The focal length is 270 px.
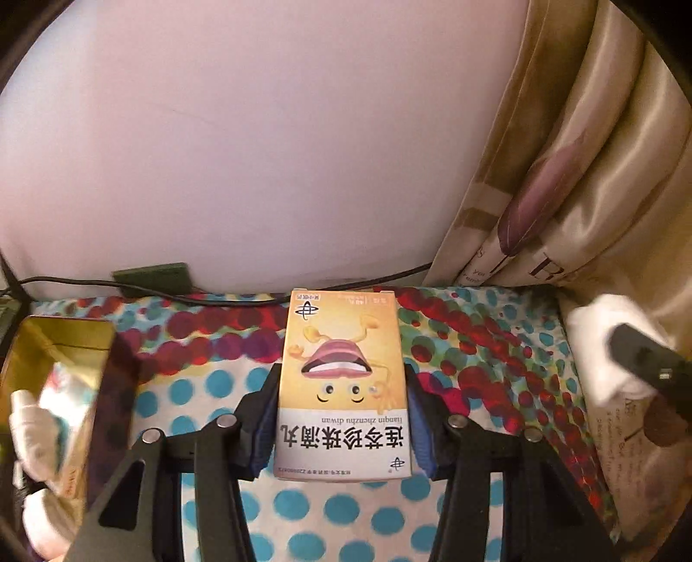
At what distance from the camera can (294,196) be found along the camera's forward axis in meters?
0.211

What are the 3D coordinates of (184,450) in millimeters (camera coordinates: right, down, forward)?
(-51, 49, 64)

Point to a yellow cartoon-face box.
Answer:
(342,381)

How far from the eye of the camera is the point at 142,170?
155 millimetres

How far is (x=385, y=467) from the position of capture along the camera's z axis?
0.281 ft

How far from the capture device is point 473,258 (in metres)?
0.285

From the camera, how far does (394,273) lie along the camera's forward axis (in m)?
0.292

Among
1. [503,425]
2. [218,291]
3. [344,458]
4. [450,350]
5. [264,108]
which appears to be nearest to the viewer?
[344,458]

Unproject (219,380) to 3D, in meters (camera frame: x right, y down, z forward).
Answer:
(-0.097, 0.066, 0.190)

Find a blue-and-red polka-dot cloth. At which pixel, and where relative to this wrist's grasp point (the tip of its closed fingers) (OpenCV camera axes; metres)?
[346, 515], offset (0.004, 0.112, 0.005)

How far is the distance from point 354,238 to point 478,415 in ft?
0.668

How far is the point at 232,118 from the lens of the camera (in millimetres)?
151

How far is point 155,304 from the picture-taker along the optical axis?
8.86 inches

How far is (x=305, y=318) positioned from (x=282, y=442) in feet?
0.185

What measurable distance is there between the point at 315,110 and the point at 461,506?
0.748 ft

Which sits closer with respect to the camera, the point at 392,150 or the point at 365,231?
the point at 392,150

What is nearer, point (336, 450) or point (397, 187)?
point (336, 450)

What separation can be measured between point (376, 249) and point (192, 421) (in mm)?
232

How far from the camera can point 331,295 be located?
13.0cm
